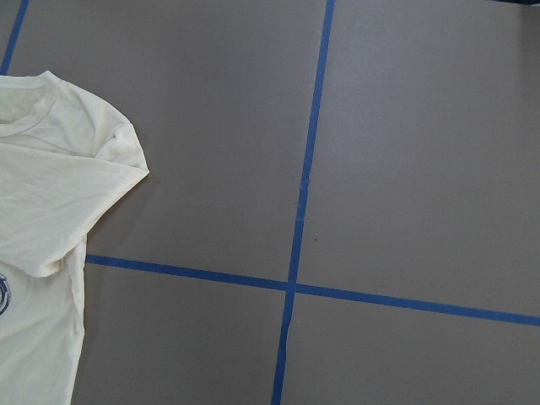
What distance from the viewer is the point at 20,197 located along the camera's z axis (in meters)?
0.460

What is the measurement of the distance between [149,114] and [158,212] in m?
0.124

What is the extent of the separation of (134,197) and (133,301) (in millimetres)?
120

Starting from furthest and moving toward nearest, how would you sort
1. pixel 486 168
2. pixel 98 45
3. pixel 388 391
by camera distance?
pixel 98 45 > pixel 486 168 > pixel 388 391

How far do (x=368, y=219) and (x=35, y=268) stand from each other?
37.2 centimetres

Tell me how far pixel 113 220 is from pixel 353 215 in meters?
0.281

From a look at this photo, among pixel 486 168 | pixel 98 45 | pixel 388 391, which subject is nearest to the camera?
pixel 388 391

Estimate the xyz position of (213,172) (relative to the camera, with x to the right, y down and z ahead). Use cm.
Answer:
(-6.9, -3.4, 46.6)

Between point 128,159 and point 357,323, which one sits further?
point 128,159

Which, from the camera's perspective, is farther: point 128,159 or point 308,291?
point 128,159

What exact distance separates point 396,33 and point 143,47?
32.6cm

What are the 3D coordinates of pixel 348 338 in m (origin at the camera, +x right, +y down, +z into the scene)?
(0.084, 0.150, 0.427)

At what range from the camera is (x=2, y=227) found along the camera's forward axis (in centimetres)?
44.4

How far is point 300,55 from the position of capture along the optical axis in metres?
0.496

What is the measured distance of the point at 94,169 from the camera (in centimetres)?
45.4

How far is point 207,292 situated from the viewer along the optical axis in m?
0.438

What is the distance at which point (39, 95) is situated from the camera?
48.9cm

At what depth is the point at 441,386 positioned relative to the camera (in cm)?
41.6

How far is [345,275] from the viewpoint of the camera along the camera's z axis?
0.440 meters

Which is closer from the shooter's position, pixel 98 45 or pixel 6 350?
pixel 6 350

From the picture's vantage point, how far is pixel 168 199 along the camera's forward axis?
18.13 inches

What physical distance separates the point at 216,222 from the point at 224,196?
32mm

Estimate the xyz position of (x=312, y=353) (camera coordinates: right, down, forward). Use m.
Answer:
(0.045, 0.165, 0.424)
